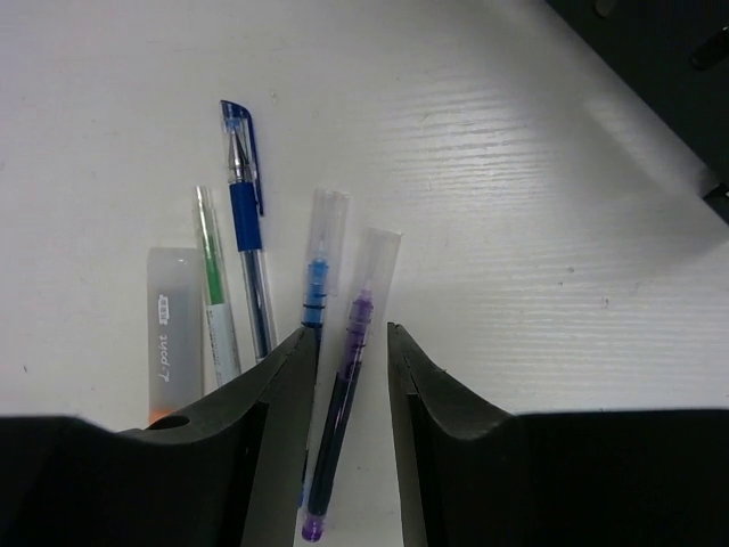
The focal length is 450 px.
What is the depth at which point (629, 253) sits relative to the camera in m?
0.18

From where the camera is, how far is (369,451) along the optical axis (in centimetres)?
20.1

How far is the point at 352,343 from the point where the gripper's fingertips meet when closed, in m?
0.05

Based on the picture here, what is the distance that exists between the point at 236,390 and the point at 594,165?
0.532 ft

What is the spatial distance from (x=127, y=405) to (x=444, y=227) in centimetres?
17.5

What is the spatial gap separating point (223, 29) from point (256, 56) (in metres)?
0.02

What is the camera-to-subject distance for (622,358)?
182 millimetres

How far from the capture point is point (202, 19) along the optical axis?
0.666ft

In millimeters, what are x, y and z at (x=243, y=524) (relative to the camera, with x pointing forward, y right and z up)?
(66, -18, -37)

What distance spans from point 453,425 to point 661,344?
15.2cm

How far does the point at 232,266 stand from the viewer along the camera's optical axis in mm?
207

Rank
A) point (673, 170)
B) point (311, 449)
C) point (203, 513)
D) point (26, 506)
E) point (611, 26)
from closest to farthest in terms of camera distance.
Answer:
point (26, 506)
point (203, 513)
point (611, 26)
point (673, 170)
point (311, 449)

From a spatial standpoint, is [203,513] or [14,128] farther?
[14,128]

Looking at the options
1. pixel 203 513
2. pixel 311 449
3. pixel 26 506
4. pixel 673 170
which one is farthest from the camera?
pixel 311 449

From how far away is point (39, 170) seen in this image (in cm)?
22.1

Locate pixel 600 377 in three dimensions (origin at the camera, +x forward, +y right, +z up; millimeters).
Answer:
(184, 96, -42)

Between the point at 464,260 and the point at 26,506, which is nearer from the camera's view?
the point at 26,506

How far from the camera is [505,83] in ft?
0.60

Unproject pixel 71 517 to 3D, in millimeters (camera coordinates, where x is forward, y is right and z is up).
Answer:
(34, -22, -18)

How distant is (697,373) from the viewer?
7.01 inches

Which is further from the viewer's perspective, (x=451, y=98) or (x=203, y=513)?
(x=451, y=98)

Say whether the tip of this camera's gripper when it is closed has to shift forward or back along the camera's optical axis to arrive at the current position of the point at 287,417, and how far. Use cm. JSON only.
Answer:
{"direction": "back", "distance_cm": 5.0}

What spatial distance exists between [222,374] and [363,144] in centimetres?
12.2

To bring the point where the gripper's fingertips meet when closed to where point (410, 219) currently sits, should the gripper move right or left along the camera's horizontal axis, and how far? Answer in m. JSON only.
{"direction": "right", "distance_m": 0.024}

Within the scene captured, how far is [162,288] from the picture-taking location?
0.697ft

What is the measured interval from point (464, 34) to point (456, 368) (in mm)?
140

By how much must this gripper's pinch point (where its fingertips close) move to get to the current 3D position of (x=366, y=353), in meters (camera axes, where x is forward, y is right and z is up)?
(0.050, 0.005, -0.015)
